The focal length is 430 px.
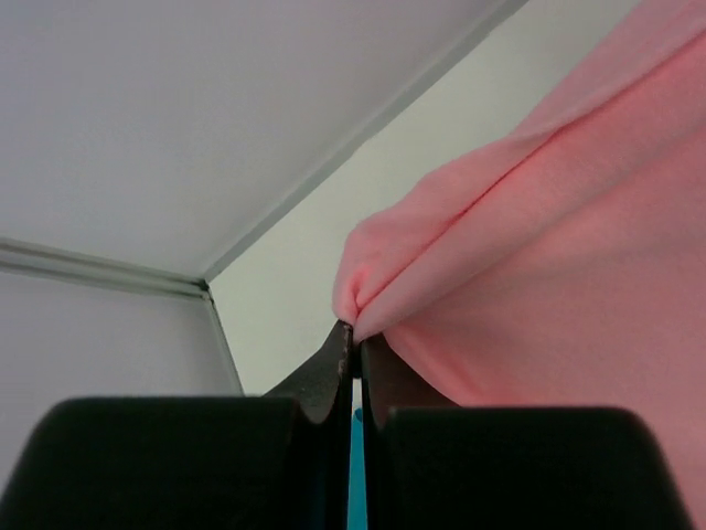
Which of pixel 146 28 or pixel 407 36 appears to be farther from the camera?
pixel 407 36

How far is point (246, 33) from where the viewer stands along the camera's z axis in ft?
1.416

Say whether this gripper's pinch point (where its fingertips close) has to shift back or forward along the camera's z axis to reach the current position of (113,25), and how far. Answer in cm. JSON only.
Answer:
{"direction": "forward", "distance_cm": 22.7}

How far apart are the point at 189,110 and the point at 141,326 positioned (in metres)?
0.332

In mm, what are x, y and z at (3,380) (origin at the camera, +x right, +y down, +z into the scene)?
(-376, 120, 453)

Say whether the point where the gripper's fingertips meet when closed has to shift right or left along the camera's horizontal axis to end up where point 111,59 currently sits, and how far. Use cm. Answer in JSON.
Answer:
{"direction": "left", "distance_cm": 22.9}

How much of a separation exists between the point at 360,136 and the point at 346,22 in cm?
16.2

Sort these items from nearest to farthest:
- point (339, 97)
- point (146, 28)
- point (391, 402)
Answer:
point (391, 402) → point (146, 28) → point (339, 97)

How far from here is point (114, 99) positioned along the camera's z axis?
43.0cm

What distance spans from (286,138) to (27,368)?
40.3 cm

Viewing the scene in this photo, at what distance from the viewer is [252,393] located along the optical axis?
62.2cm

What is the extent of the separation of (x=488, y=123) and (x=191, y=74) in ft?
1.101

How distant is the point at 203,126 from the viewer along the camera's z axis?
50.0cm

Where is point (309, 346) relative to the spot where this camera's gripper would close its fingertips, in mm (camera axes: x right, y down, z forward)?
(-66, 89, 437)

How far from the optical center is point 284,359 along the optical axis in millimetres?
604

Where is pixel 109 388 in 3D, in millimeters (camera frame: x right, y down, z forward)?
(-314, 153, 539)

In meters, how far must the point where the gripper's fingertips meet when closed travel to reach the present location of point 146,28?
0.388

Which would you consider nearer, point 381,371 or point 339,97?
point 381,371

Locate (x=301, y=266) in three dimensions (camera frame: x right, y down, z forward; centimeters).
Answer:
(-8.2, 0.0, 62.1)

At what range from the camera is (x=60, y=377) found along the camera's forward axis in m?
0.499

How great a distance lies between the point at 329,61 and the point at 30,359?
48.2 cm

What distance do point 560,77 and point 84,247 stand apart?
0.631 metres

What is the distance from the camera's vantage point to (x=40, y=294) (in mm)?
537

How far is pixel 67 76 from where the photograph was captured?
39.5 centimetres

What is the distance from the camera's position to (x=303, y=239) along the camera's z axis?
628 millimetres

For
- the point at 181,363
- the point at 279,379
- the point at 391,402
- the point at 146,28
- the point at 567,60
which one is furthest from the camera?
the point at 181,363

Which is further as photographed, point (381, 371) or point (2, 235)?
point (2, 235)
